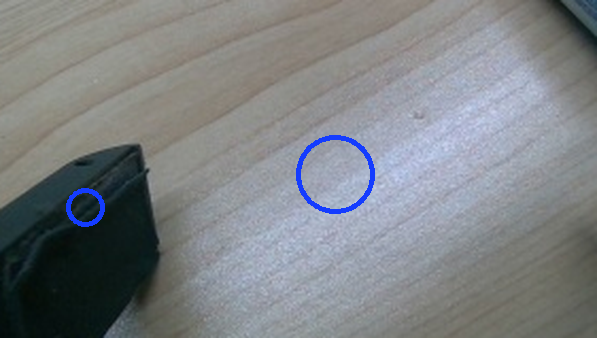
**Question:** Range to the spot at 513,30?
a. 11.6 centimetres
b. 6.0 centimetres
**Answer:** a. 11.6 centimetres

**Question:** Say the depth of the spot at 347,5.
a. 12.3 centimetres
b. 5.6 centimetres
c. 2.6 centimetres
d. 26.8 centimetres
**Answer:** a. 12.3 centimetres

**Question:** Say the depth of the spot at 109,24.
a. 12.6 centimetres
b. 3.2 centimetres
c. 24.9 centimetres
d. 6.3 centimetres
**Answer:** a. 12.6 centimetres

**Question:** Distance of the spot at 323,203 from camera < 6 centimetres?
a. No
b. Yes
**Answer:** a. No

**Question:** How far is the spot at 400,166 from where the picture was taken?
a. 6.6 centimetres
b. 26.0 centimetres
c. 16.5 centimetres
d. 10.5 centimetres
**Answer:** d. 10.5 centimetres

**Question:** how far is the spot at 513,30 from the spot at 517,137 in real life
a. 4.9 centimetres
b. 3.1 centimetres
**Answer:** b. 3.1 centimetres

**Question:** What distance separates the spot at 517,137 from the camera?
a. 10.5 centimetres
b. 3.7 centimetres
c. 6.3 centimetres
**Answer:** a. 10.5 centimetres

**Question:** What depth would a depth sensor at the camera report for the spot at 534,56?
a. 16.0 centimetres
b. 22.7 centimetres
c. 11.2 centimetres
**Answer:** c. 11.2 centimetres

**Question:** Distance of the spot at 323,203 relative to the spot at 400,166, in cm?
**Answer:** 2.0 centimetres.

